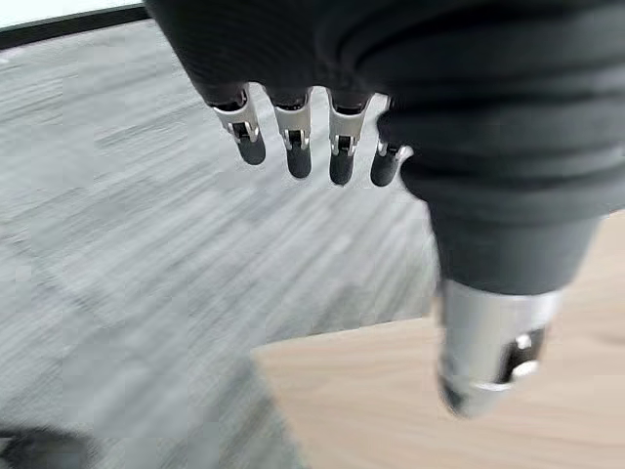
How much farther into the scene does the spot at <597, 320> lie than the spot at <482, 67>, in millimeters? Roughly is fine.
approximately 129 millimeters
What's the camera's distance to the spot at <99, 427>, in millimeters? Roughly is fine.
approximately 475 millimeters
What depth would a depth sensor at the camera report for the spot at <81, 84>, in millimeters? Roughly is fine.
approximately 629 millimeters
